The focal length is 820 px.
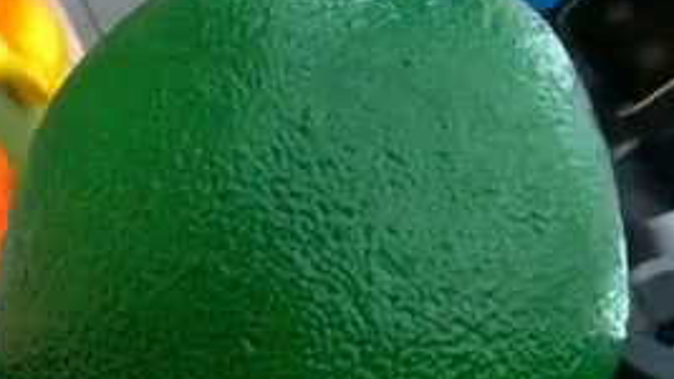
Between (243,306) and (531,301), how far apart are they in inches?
1.00

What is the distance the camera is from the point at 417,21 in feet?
0.238

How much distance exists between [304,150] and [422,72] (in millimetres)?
12

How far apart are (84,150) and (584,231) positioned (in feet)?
0.151

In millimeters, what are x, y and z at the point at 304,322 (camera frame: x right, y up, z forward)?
(-3, -11, 68)

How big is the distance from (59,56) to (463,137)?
498mm

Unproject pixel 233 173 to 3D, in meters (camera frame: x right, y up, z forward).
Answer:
(-0.009, 0.001, 0.068)

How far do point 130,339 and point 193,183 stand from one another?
0.048 feet

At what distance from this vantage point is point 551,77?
7.7 centimetres

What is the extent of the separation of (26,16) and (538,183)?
1.667 feet

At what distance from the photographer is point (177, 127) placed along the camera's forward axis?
7.0 cm

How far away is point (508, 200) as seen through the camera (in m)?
0.073

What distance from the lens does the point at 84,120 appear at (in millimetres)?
74

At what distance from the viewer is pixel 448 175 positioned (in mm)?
70

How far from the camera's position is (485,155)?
7.2 cm

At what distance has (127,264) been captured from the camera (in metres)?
0.069

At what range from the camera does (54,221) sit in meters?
0.071

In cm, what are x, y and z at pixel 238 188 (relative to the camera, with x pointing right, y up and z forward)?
(-0.8, 0.0, 6.8)
